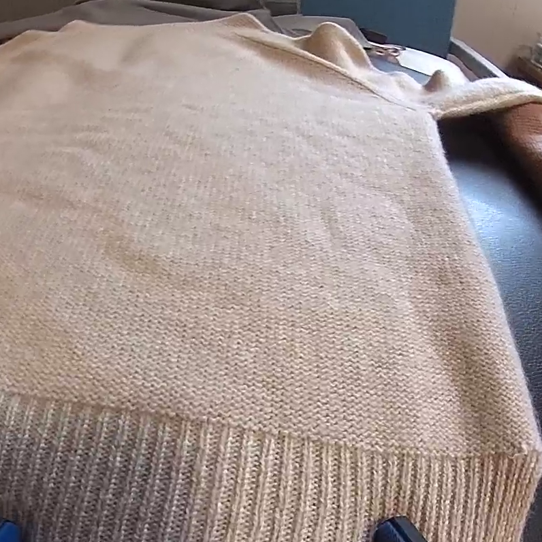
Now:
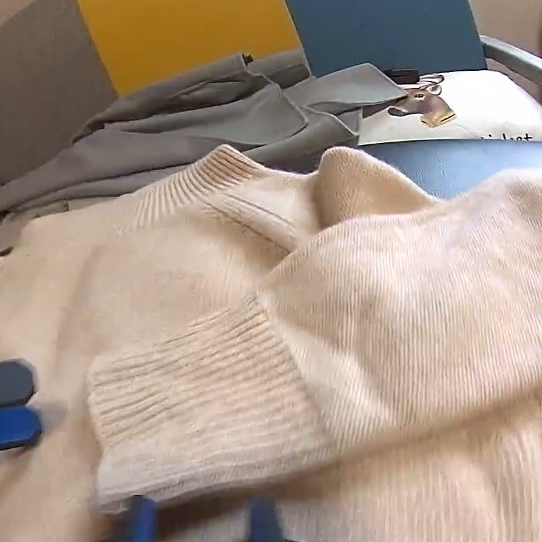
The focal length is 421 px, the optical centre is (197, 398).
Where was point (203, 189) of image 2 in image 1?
[230, 28]
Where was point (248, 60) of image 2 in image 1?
out of view
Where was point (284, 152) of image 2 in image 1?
hidden
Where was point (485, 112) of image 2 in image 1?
hidden
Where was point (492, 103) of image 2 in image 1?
hidden
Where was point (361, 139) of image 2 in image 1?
hidden
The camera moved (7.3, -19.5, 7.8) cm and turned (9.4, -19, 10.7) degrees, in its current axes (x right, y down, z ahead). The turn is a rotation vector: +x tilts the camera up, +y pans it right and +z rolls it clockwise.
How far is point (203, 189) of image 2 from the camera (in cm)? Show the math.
Match in image 1: (230, 28)
Lens distortion: too large to triangulate
Depth by eye ≈ 28.0 cm
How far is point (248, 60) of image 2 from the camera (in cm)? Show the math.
Match in image 1: out of view, so can't triangulate
Depth by eye ≈ 56.2 cm
